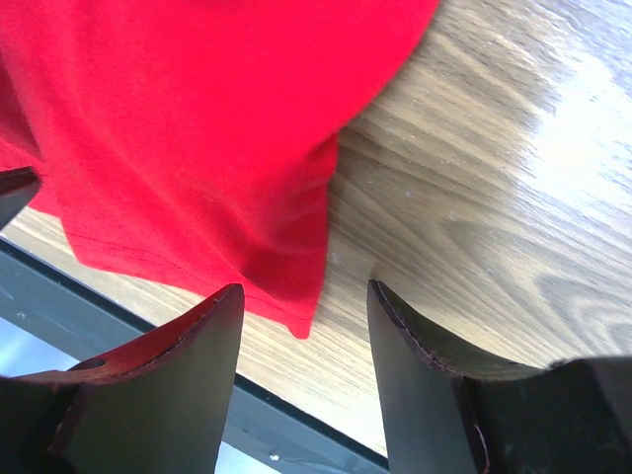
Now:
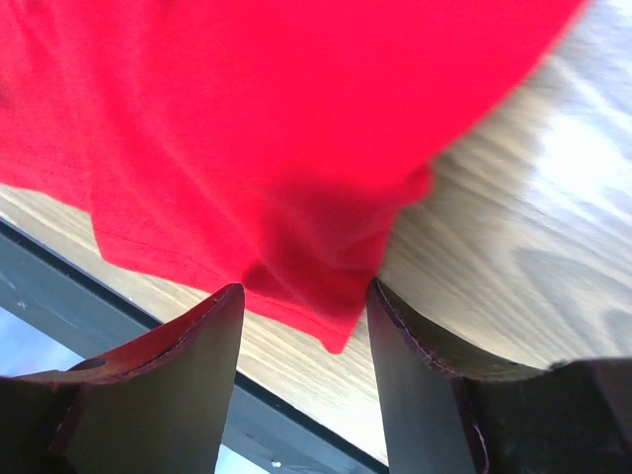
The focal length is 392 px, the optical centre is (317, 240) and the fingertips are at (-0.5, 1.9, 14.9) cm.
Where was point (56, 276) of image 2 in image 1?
[49, 285]
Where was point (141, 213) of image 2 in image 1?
[104, 214]
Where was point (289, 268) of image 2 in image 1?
[242, 257]
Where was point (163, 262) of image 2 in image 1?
[133, 260]
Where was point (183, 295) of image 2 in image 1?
[161, 293]
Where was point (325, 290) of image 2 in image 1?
[281, 276]
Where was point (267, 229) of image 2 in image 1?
[210, 220]
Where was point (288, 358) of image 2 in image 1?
[266, 349]
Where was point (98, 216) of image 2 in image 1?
[66, 220]
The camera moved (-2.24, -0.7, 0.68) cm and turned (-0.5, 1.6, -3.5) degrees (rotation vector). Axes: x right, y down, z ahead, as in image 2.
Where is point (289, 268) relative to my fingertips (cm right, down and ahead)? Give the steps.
Same point in image 1: (242, 257)
Lens distortion: small
Without the rotation = (242, 257) rotated by (0.5, -1.6, 3.5) degrees = (230, 249)
Shift in x = 230 - 289 = -59 px
Pixels from centre = 230 - 317 = -87 px
Depth = (focal length * move right - pixels from centre * move ahead) / shift = (392 * (-2.24) - (-87) * 0.68) / (-59) = (-878.08 - (-59.16)) / (-59) = -818.92 / (-59) = 13.9 cm
Right of the camera = (x - centre x) * depth / focal length = (289 - 317) * 13.9 / 392 = -1.0 cm
Down from the camera = (y - centre y) * depth / focal length = (268 - 240) * 13.9 / 392 = 1.0 cm
Offset = (right, down, depth) - fingertips = (-1.0, 1.0, 13.9) - (-0.5, 1.9, 14.9) = (-0.5, -0.9, -1.0) cm
Between the fingers? maybe
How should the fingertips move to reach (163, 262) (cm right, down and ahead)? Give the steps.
Same point in image 1: (133, 260)
Lens distortion: small
Without the rotation = (133, 260) rotated by (0.5, -1.6, 3.5) degrees = (119, 245)
Shift in x = 119 - 163 = -44 px
Pixels from centre = 119 - 317 = -198 px
Depth = (focal length * move right - pixels from centre * move ahead) / shift = (392 * (-2.24) - (-198) * 0.68) / (-44) = (-878.08 - (-134.64)) / (-44) = -743.44 / (-44) = 16.9 cm
Right of the camera = (x - centre x) * depth / focal length = (163 - 317) * 16.9 / 392 = -6.6 cm
Down from the camera = (y - centre y) * depth / focal length = (262 - 240) * 16.9 / 392 = 0.9 cm
Offset = (right, down, depth) - fingertips = (-6.6, 0.9, 16.9) - (-0.5, 1.9, 14.9) = (-6.1, -1.0, 2.0) cm
Between the fingers? no
